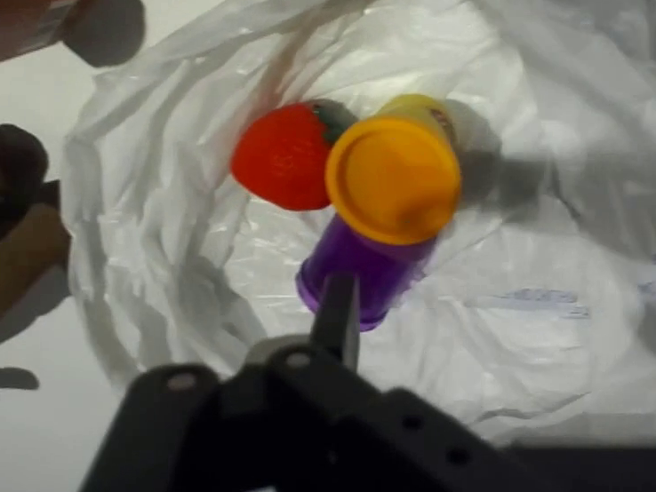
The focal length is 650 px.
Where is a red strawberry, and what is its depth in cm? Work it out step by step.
Position in the image: (284, 157)
Edges: (275, 204), (297, 102)
Size in the image = sqrt((297 - 275)^2 + (204 - 102)^2) = 104 px
True size: about 4.4 cm
Depth = focal length * true size / size in the image = 650 * 4.4 / 104 = 27.5 cm
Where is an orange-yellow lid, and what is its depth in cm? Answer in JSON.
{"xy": [394, 180], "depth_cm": 24.7}
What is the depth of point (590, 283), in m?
0.30
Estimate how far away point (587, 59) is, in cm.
24.4
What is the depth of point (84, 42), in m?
0.30
